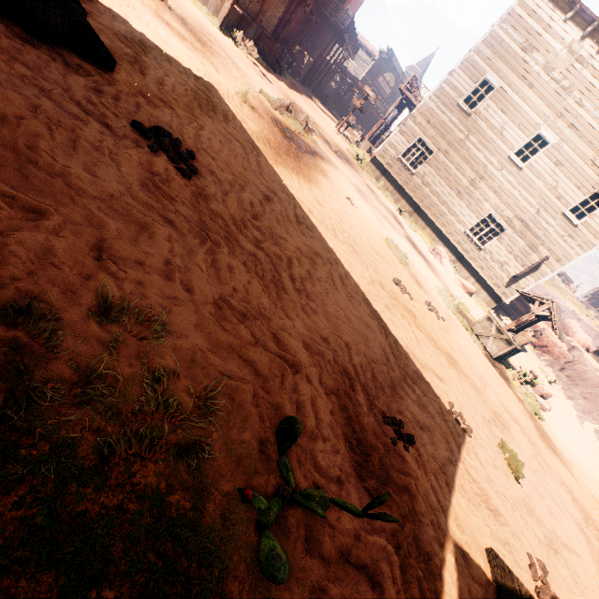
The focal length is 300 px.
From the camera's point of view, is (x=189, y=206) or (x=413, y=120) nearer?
(x=189, y=206)

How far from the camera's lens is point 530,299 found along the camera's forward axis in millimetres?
9938

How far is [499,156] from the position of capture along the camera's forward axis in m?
16.1

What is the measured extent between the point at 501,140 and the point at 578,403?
45.8 ft

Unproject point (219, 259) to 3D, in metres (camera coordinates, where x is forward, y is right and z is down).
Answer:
(2.69, -0.72, -0.36)

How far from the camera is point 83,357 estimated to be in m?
1.43

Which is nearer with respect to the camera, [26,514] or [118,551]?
[26,514]

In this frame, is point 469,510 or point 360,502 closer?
point 360,502

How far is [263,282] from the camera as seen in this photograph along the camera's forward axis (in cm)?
312

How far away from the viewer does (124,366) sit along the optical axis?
1.53 meters

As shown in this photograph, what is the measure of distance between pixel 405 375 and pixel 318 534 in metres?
3.03

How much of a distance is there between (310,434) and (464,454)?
314cm

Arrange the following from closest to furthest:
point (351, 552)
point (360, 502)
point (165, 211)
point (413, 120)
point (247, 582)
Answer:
point (247, 582)
point (351, 552)
point (360, 502)
point (165, 211)
point (413, 120)

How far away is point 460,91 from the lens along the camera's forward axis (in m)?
16.2

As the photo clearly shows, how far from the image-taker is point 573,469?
8.11 metres

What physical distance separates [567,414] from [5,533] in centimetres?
1830

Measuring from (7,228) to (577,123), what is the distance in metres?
21.4

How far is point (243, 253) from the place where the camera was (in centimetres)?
323

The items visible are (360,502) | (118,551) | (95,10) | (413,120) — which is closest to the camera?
(118,551)

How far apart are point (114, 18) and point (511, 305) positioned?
92.0 ft

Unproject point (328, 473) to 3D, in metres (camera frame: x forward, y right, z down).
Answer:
(2.02, 0.19, 1.17)

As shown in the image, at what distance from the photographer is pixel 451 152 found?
17.0 meters

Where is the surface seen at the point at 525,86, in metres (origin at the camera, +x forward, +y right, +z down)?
(15.04, 11.35, -10.69)
